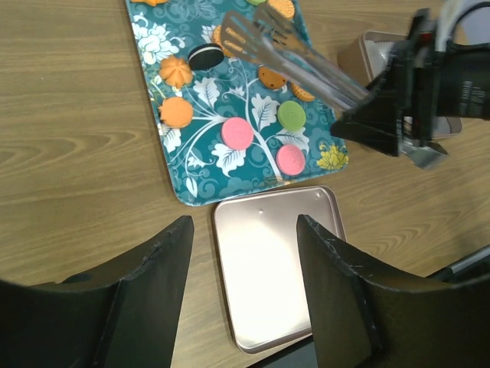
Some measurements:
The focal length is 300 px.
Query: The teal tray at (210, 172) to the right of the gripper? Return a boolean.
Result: false
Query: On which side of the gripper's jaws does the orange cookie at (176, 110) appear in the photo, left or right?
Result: left
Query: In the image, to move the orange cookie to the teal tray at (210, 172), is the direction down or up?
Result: down
